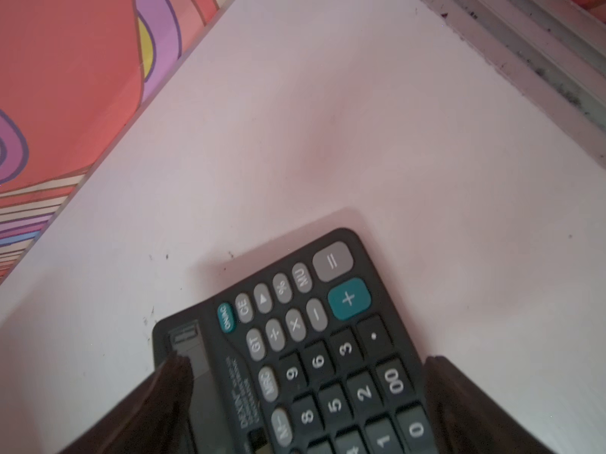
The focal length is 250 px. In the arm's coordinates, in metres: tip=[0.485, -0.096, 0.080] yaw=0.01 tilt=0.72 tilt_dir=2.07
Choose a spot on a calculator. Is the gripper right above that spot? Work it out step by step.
Calculator: pixel (314, 314)
Where the gripper would land: (348, 338)
Error right in the picture ~ -0.020 m
Error up in the picture ~ 0.011 m
Picture right, in the arm's axes = (cos(yaw), sin(yaw)) = (cos(0.01), sin(0.01)) = (1.000, 0.010)
Picture up, in the arm's axes = (-sin(yaw), cos(yaw)) = (-0.010, 1.000)
Move = error right * picture right + error up * picture up = -0.020 * (1.000, 0.010) + 0.011 * (-0.010, 1.000) = (-0.020, 0.011) m
New position = tip + move = (0.485, -0.096) + (-0.020, 0.011) = (0.465, -0.085) m
Length of the move = sqrt((-0.020)**2 + 0.011**2) = 0.023 m
Lined up (within 0.02 m)? 0.023 >= 0.02, so no
